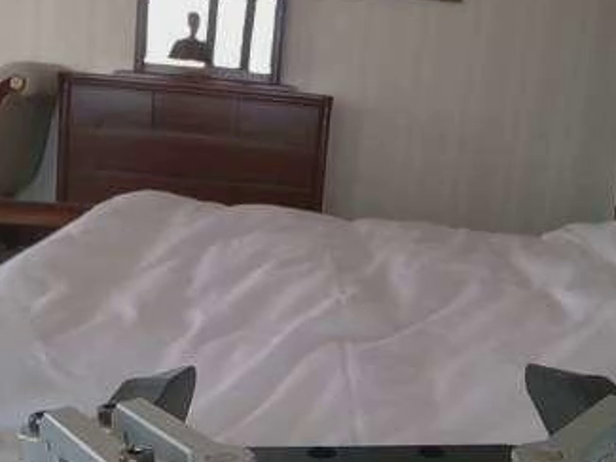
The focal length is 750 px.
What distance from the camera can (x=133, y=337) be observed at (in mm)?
846

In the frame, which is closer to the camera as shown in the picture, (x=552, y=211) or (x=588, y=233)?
(x=588, y=233)

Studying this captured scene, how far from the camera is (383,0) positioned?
140.66 inches

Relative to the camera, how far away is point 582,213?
12.496ft

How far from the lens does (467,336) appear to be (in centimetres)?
95.8

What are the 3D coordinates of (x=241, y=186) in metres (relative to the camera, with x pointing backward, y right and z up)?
(-3.231, -0.284, 0.193)

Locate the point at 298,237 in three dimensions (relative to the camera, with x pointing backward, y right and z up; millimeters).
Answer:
(-1403, -17, -12)

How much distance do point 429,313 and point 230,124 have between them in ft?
7.402

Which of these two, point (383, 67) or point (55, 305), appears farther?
point (383, 67)

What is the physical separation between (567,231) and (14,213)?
1308 mm

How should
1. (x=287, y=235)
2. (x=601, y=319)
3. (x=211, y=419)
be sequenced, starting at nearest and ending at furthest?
1. (x=211, y=419)
2. (x=601, y=319)
3. (x=287, y=235)

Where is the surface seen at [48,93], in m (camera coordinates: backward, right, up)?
(-3.076, -1.067, 0.566)

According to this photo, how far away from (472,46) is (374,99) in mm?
548

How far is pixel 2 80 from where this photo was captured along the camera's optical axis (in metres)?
2.863

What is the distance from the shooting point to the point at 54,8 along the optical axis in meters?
3.511

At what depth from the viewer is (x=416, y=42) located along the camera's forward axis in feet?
11.870

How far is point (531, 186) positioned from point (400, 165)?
681mm

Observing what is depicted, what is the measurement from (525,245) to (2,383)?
121.1 centimetres

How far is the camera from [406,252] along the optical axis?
53.90 inches

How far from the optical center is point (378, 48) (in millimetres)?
3615

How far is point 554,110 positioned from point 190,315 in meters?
3.168

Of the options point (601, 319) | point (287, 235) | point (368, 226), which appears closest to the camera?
point (601, 319)

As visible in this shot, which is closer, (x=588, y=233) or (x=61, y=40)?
(x=588, y=233)
